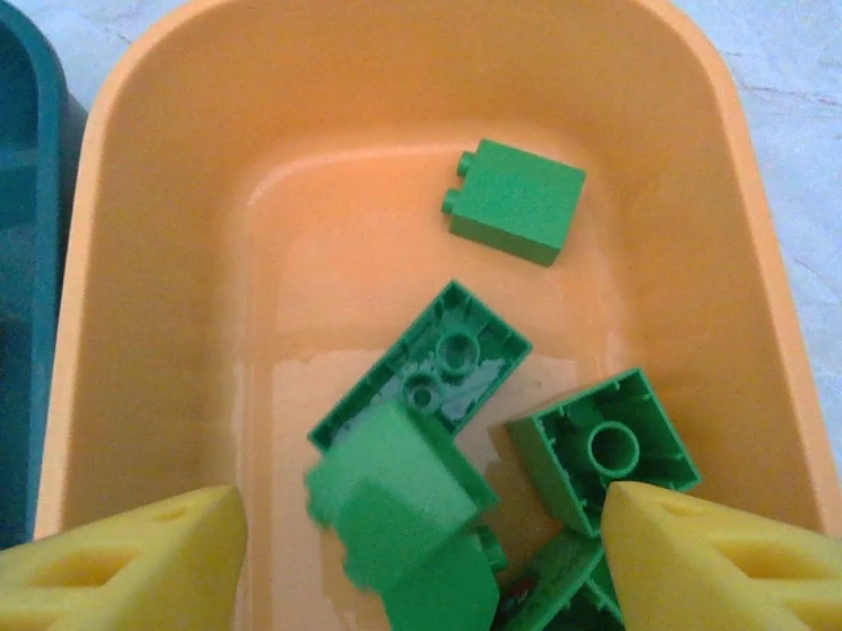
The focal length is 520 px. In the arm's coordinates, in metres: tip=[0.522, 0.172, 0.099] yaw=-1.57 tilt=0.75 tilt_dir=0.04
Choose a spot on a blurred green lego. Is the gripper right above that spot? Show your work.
Blurred green lego: pixel (396, 505)
Going straight down, the gripper lands at: (427, 502)
Gap right in the image: about -0.007 m
Gap up in the image: about -0.001 m
Image right, in the arm's axes = (cos(yaw), sin(yaw)) = (cos(-1.57), sin(-1.57)) = (0.001, -1.000)
Image up, in the arm's axes = (-sin(yaw), cos(yaw)) = (1.000, 0.001)
Move = gap right * image right + gap up * image up = -0.007 * (0.001, -1.000) + (-0.001) * (1.000, 0.001) = (-0.001, 0.007) m
Goal = tip + move = (0.522, 0.172) + (-0.001, 0.007) = (0.521, 0.179) m
Distance to move = sqrt((-0.001)^2 + 0.007^2) = 0.007 m
Lined up (within 0.02 m)? 0.007 < 0.02, so yes
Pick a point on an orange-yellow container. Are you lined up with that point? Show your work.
Orange-yellow container: pixel (159, 263)
Going straight down, the gripper lands at: (427, 502)
Gap right in the image: about -0.077 m
Gap up in the image: about 0.065 m
Image right, in the arm's axes = (cos(yaw), sin(yaw)) = (cos(-1.57), sin(-1.57)) = (0.001, -1.000)
Image up, in the arm's axes = (-sin(yaw), cos(yaw)) = (1.000, 0.001)
Move = gap right * image right + gap up * image up = -0.077 * (0.001, -1.000) + 0.065 * (1.000, 0.001) = (0.065, 0.077) m
Goal = tip + move = (0.522, 0.172) + (0.065, 0.077) = (0.587, 0.249) m
Distance to move = sqrt(0.065^2 + 0.077^2) = 0.101 m
Lined up (within 0.02 m)? 0.101 >= 0.02, so no
